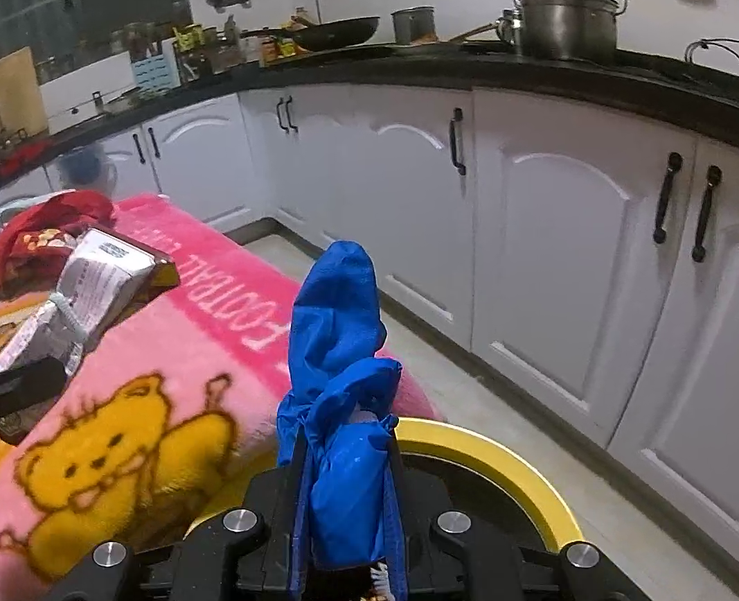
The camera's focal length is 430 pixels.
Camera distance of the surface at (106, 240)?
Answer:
0.169 metres
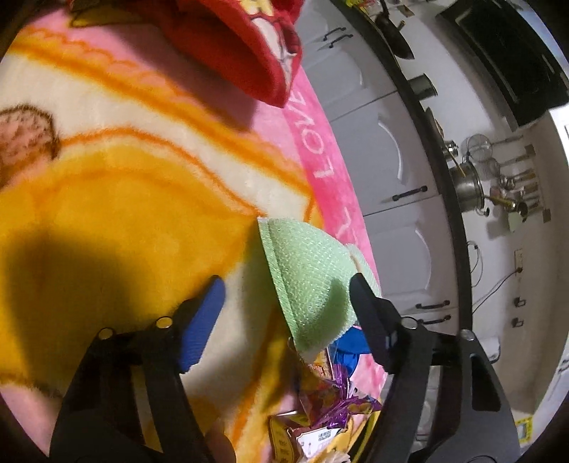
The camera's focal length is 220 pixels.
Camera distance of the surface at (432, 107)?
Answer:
0.900 metres
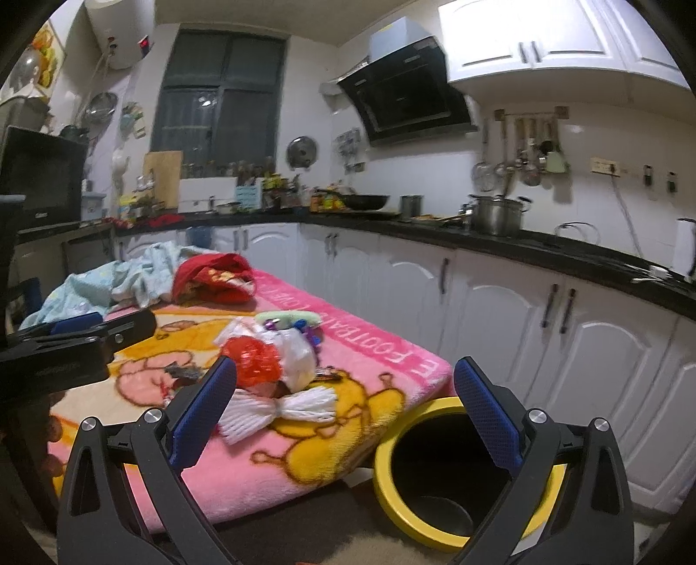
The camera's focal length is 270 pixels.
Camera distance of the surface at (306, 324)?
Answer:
0.453 metres
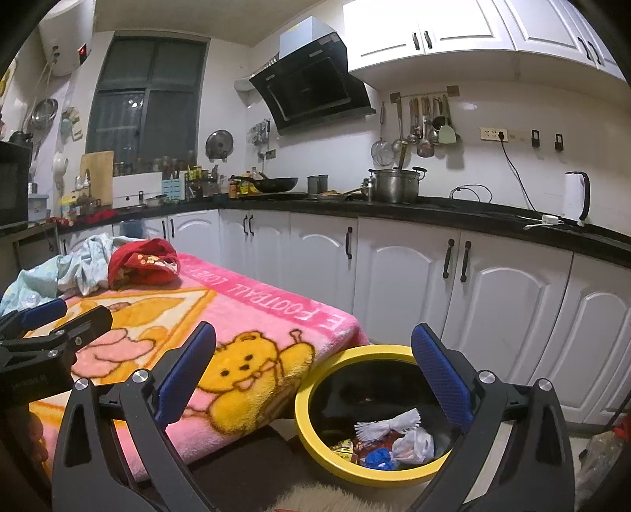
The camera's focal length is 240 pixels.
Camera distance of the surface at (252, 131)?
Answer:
2.168 metres
